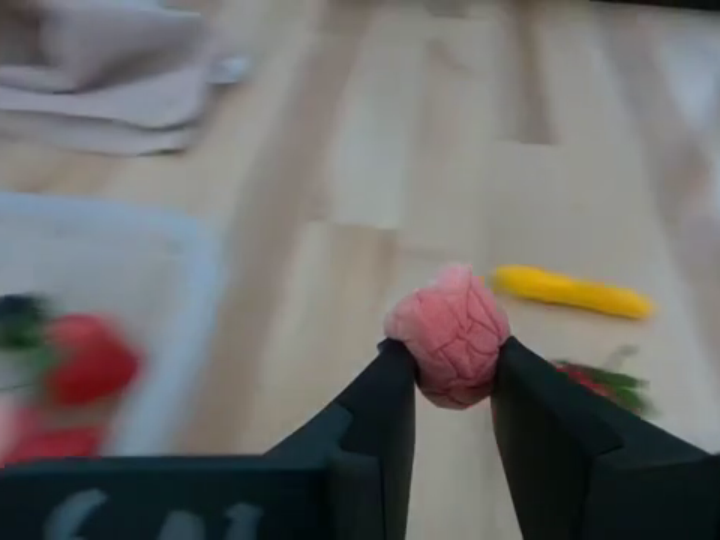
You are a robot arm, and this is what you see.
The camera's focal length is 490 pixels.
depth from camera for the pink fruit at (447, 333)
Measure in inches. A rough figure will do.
~4 in
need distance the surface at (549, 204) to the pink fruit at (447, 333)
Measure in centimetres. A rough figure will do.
~18 cm
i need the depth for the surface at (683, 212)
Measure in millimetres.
~243 mm
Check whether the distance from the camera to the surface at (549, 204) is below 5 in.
No
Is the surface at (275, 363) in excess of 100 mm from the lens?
Yes
